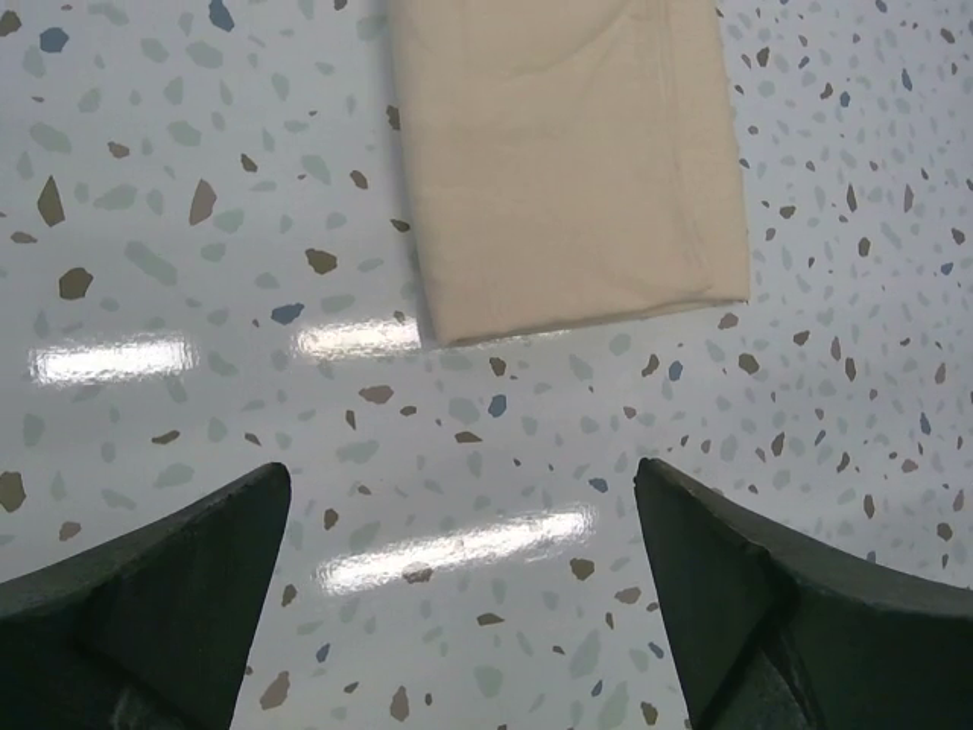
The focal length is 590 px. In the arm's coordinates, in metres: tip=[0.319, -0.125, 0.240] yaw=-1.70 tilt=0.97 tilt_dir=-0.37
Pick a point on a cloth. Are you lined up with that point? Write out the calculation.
Cloth: at (569, 145)
Spot straight below the gripper: (356, 439)
Offset right in the image: about 0.128 m
Offset up in the image: about 0.192 m
Image right, in the arm's axes = (cos(yaw), sin(yaw)) = (cos(-1.70), sin(-1.70)) = (-0.129, -0.992)
Image up, in the arm's axes = (-sin(yaw), cos(yaw)) = (0.992, -0.129)
Move = offset right * image right + offset up * image up = 0.128 * (-0.129, -0.992) + 0.192 * (0.992, -0.129) = (0.174, -0.152) m
Goal = tip + move = (0.319, -0.125) + (0.174, -0.152) = (0.493, -0.277) m
Length of the move = sqrt(0.174^2 + (-0.152)^2) = 0.231 m
Lined up (within 0.02 m)? 0.231 >= 0.02, so no
